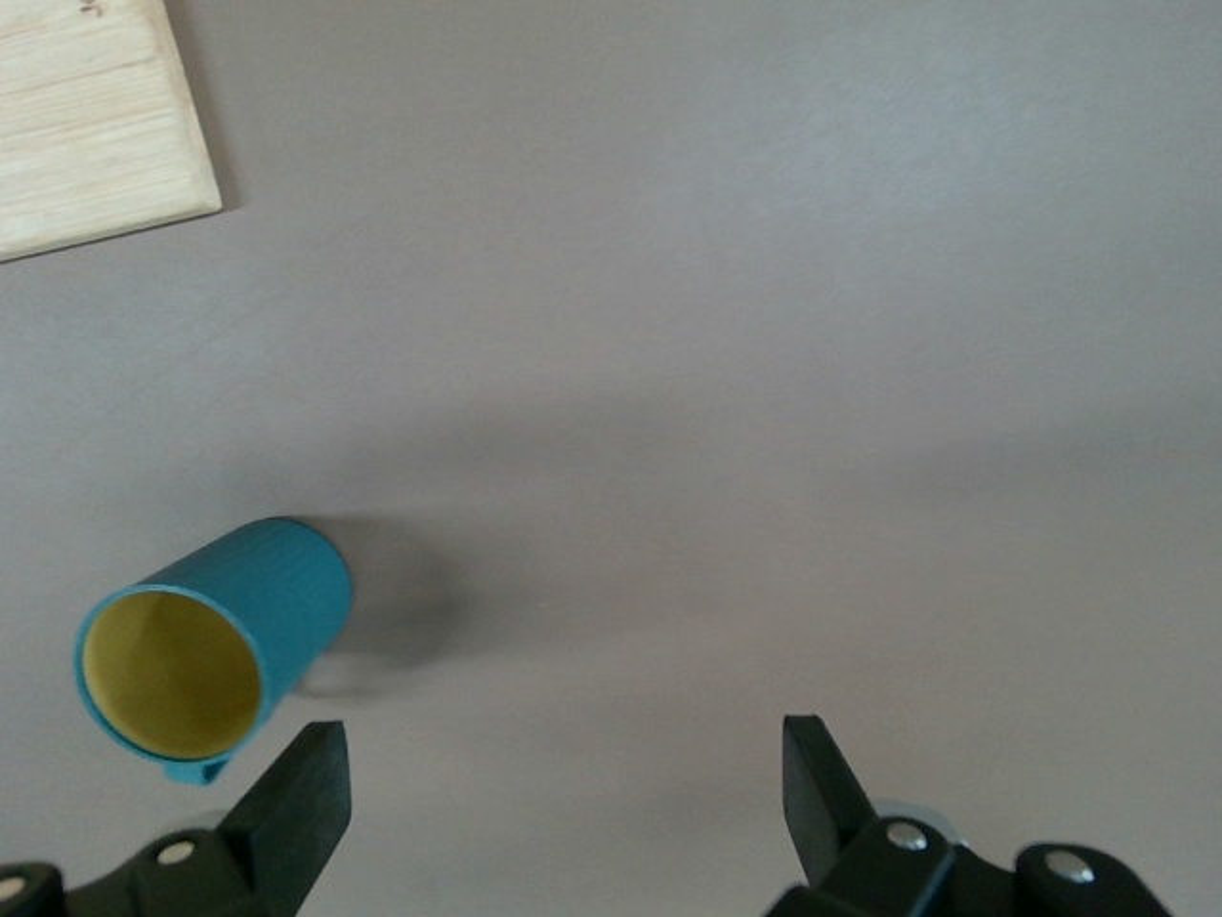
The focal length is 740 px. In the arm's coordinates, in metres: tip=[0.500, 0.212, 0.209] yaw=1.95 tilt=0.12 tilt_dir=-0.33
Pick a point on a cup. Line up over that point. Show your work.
Cup: pixel (188, 658)
Where the gripper would land: (621, 496)
Error right in the picture: about -0.208 m
Error up in the picture: about -0.070 m
Picture right, in the arm's axes = (cos(yaw), sin(yaw)) = (cos(1.95), sin(1.95)) = (-0.370, 0.929)
Picture up, in the arm's axes = (-sin(yaw), cos(yaw)) = (-0.929, -0.370)
Move = error right * picture right + error up * picture up = -0.208 * (-0.370, 0.929) + (-0.070) * (-0.929, -0.370) = (0.142, -0.167) m
Goal = tip + move = (0.500, 0.212) + (0.142, -0.167) = (0.642, 0.045) m
Length of the move = sqrt(0.142^2 + (-0.167)^2) = 0.219 m
Lined up before the move (within 0.02 m)? 0.219 >= 0.02, so no
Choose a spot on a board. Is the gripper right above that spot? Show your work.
Board: pixel (104, 153)
Where the gripper would land: (621, 496)
Error right in the picture: about -0.234 m
Error up in the picture: about 0.164 m
Picture right, in the arm's axes = (cos(yaw), sin(yaw)) = (cos(1.95), sin(1.95)) = (-0.370, 0.929)
Picture up, in the arm's axes = (-sin(yaw), cos(yaw)) = (-0.929, -0.370)
Move = error right * picture right + error up * picture up = -0.234 * (-0.370, 0.929) + 0.164 * (-0.929, -0.370) = (-0.066, -0.278) m
Goal = tip + move = (0.500, 0.212) + (-0.066, -0.278) = (0.434, -0.066) m
Length of the move = sqrt((-0.066)^2 + (-0.278)^2) = 0.286 m
Lined up (within 0.02 m)? 0.286 >= 0.02, so no
